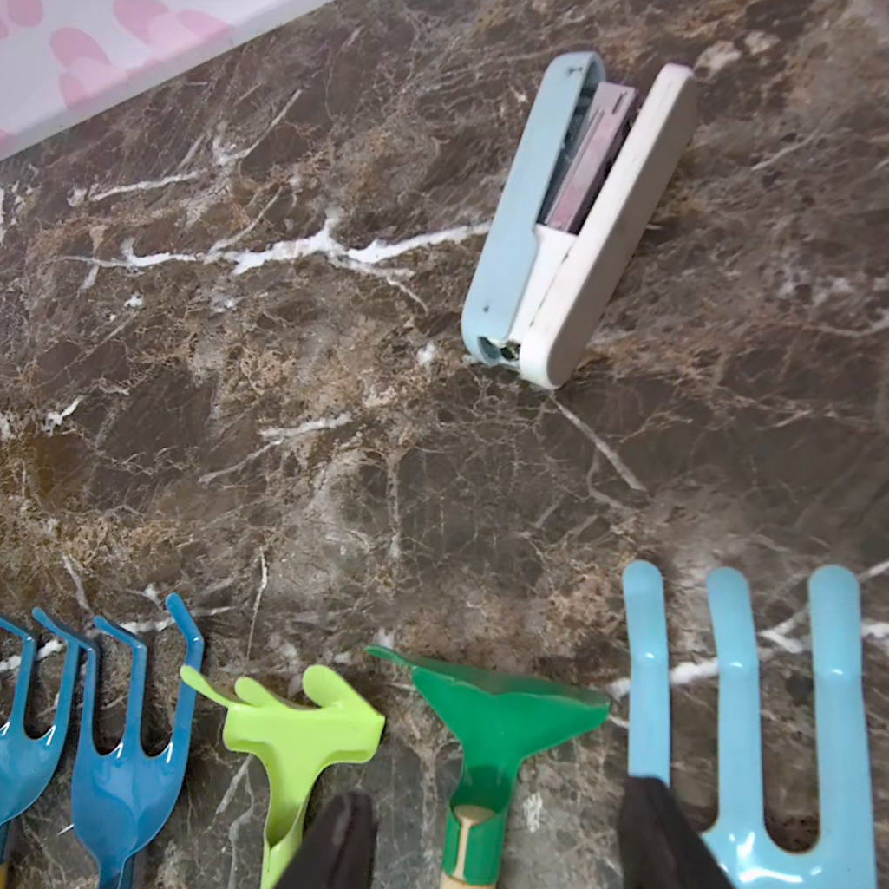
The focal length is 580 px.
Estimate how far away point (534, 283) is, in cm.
19.5
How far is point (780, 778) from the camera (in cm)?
17.2
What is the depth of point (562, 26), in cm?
23.9
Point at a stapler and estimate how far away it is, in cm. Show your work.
Position in the image: (593, 164)
Edges: (506, 184), (640, 237)
Apparent size = √((640 - 506)² + (237 - 184)²) = 144 px
True size ≈ 4.9 cm
Distance = focal length × true size / apparent size = 580 × 4.9 / 144 = 19.7 cm
